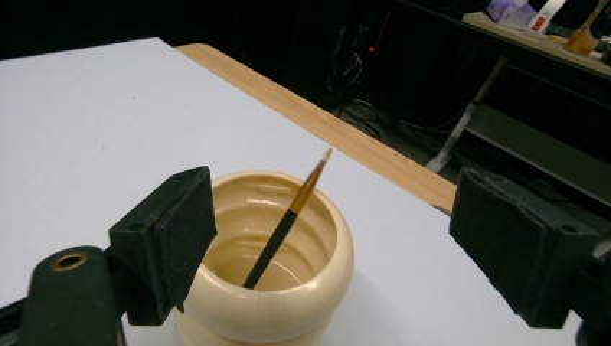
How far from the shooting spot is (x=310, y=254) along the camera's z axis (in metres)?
0.225

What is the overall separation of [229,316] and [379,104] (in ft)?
6.119

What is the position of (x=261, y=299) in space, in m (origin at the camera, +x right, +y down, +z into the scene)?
(-0.019, 0.056, 0.140)

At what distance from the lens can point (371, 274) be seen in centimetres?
27.1

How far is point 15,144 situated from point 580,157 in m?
1.698

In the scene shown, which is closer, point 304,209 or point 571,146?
point 304,209

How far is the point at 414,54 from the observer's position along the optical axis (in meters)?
1.583

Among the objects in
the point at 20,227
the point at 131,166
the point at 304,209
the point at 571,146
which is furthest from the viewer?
the point at 571,146

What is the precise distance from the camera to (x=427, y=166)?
1605 millimetres

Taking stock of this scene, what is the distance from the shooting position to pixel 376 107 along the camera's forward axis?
6.275 feet

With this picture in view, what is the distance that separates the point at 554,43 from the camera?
2.994 feet

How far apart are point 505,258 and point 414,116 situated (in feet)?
6.246

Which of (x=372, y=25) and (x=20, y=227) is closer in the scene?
(x=20, y=227)

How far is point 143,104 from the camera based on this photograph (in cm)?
39.5

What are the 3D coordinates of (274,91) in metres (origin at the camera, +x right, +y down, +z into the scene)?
(-0.051, -0.137, 0.528)

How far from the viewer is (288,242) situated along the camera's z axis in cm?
23.7

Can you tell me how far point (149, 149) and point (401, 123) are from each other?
1.730 metres
